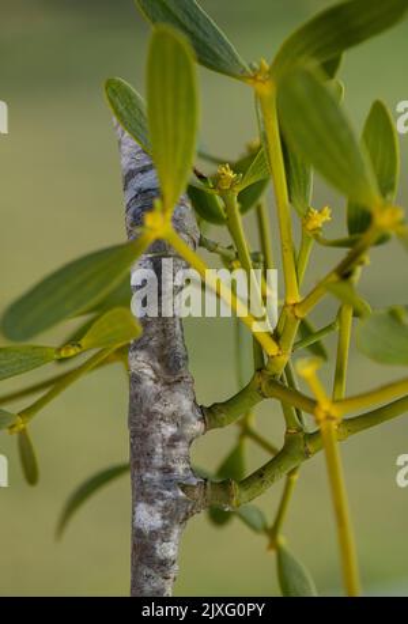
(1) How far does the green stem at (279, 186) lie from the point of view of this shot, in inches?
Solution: It's about 15.5 in away.
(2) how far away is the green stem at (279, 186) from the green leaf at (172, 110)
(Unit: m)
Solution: Roughly 0.046 m in a straight line.
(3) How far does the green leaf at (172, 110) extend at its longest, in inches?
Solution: around 1.7 in
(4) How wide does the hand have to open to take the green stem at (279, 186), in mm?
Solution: Around 4 mm across.
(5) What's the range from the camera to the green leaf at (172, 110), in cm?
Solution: Its depth is about 36.0 cm.
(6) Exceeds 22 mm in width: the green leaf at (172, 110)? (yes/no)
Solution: no
